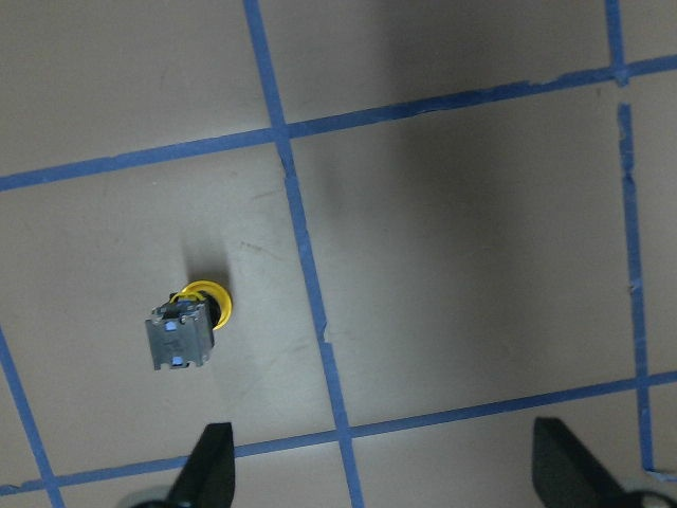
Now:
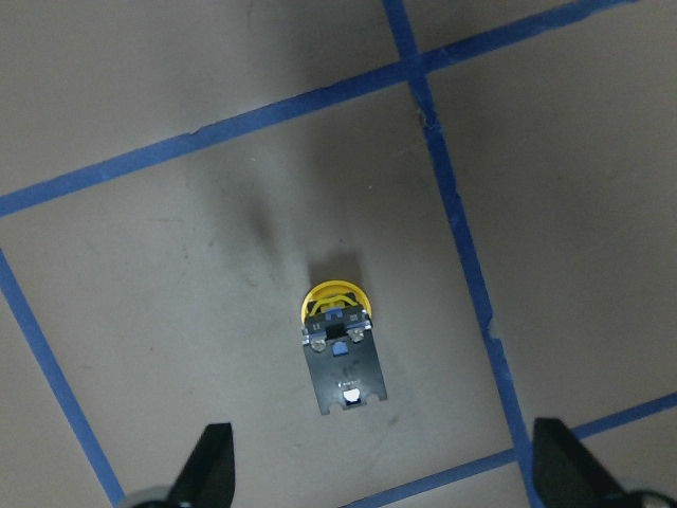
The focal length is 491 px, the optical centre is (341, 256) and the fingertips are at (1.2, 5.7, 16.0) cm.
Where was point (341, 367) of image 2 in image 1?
[171, 339]
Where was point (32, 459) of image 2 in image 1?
out of view
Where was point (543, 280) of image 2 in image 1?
[368, 304]
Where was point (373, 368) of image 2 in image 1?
[194, 344]
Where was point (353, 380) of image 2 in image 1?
[178, 350]
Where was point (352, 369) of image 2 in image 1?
[178, 342]
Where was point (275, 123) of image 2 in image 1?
[173, 159]
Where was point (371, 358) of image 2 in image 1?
[193, 336]
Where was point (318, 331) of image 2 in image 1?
[162, 313]
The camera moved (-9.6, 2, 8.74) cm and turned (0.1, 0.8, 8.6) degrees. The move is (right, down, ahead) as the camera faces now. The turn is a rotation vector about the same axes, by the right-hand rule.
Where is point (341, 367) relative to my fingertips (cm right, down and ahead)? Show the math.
In image 1: (171, 339)
Lens distortion: small
With the camera's turn undone = (171, 339) rotated by (-0.1, -0.8, -8.6) degrees = (178, 365)
Shift in x = 178 − 341 = -163 px
Pixels from centre = 178 − 341 = -163 px
Depth = (focal length × move right − pixels from centre × move ahead) / shift = (491 × (-9.6) − (-163) × 8.74) / (-163) = (-4713.6 − (-1424.62)) / (-163) = -3288.98 / (-163) = 20.2 cm
Right of the camera = (x − centre x) × depth / focal length = (341 − 341) × 20.2 / 491 = 0.0 cm
Down from the camera = (y − centre y) × depth / focal length = (367 − 256) × 20.2 / 491 = 4.6 cm
Offset = (right, down, depth) − fingertips = (0.0, 4.6, 20.2) − (1.2, 5.7, 16.0) = (-1.2, -1.1, 4.2) cm
Between the fingers? no
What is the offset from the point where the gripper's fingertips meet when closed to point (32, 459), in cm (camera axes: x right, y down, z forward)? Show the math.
In image 1: out of view, so can't triangulate
Estimated depth ≈ 28.2 cm
Right of the camera ≈ -17.9 cm
Down from the camera ≈ 11.8 cm
Offset = (right, down, depth) − fingertips = (-17.9, 11.8, 28.2) − (1.2, 5.7, 16.0) = (-19.1, 6.1, 12.2) cm
Between the fingers? no
